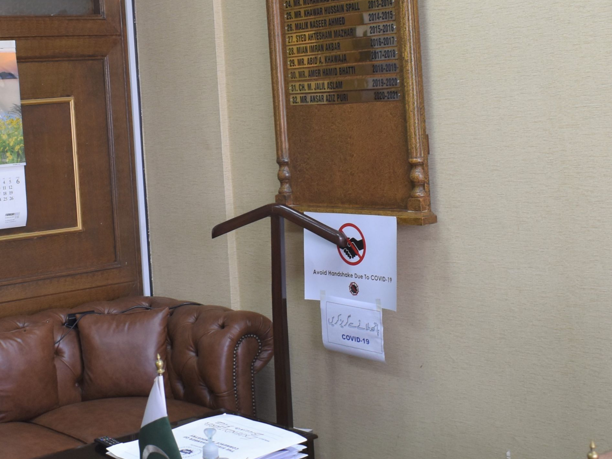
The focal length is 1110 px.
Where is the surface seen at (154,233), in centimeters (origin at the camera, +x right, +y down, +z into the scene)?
(-67, 2, 485)

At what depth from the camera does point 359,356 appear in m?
3.94

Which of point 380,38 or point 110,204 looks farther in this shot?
point 110,204

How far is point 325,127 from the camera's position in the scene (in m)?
3.88

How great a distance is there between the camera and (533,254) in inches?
133

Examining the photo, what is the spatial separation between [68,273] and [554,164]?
226cm

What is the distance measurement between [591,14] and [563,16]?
9 cm

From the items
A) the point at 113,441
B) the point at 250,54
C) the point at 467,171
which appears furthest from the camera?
the point at 250,54

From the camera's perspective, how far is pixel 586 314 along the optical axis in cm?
324

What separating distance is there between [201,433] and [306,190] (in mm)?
1540

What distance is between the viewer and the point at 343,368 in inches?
159

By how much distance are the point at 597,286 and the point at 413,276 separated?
71 centimetres

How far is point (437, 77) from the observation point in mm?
3574

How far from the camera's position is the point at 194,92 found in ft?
14.8

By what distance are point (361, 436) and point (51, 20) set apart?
2100mm

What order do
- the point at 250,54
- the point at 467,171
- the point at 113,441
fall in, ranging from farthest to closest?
the point at 250,54 → the point at 467,171 → the point at 113,441

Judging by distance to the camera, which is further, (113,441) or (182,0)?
(182,0)

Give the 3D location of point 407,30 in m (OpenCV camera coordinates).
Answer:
(0.32, -0.63, 3.53)

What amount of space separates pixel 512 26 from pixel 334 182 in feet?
2.87

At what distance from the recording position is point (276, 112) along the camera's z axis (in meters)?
4.03

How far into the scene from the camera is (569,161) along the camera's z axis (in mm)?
3234

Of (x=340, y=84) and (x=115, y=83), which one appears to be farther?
(x=115, y=83)

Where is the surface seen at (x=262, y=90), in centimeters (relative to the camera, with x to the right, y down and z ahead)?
(-17, -53, 423)
